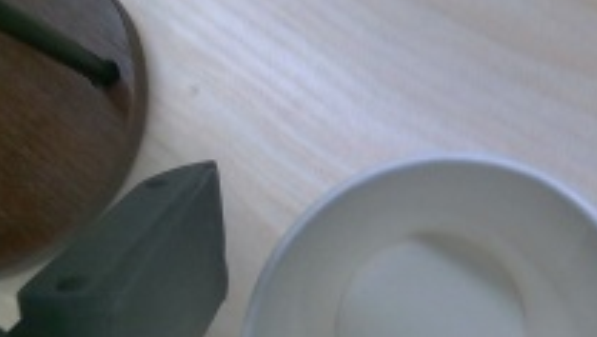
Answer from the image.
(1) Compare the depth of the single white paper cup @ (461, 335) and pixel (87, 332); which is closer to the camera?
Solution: pixel (87, 332)
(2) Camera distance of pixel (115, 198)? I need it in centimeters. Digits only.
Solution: 19.2
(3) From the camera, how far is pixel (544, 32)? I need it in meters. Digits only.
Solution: 0.179
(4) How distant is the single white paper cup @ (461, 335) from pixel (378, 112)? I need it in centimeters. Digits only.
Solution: 6.8
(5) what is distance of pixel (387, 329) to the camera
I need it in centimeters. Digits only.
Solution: 17.2
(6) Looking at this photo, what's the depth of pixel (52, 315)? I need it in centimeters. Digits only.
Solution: 6.9
